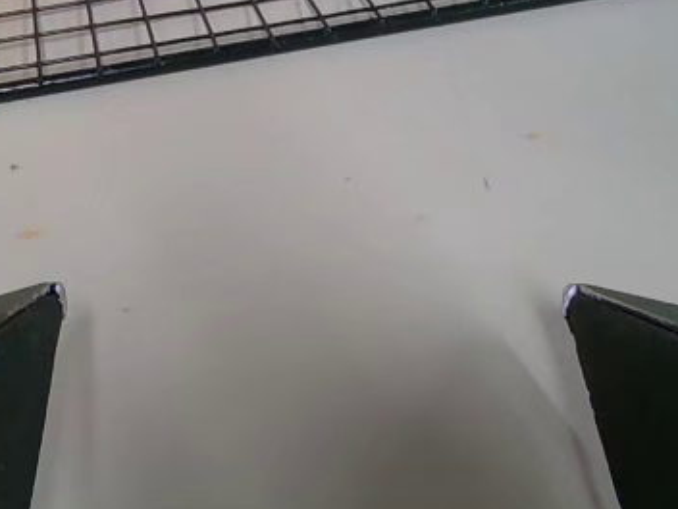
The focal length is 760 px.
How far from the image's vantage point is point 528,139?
0.491ft

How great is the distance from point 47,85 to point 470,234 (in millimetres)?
94

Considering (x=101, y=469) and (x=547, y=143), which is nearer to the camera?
(x=101, y=469)

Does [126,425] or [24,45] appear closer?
[126,425]

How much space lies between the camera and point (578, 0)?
18.7 cm

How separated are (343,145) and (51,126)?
2.36 inches

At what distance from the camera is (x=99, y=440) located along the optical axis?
0.103 meters

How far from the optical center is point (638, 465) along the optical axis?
0.087 metres

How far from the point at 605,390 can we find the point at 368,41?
0.343 feet

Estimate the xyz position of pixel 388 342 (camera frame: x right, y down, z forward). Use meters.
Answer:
(0.007, 0.013, 0.116)

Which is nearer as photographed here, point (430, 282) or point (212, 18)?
point (430, 282)

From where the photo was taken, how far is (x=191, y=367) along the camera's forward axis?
4.39 inches

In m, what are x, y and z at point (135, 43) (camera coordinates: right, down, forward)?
(-0.046, -0.048, 0.171)

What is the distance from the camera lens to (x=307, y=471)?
101mm

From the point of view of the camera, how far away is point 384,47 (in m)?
0.172

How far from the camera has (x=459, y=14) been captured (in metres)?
0.180

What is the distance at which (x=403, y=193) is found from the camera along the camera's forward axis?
139 mm

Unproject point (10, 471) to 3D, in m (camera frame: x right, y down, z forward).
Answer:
(-0.035, 0.023, 0.077)

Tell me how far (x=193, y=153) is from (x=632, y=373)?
88mm

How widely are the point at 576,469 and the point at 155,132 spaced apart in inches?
3.84

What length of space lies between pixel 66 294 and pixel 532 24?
0.400 ft
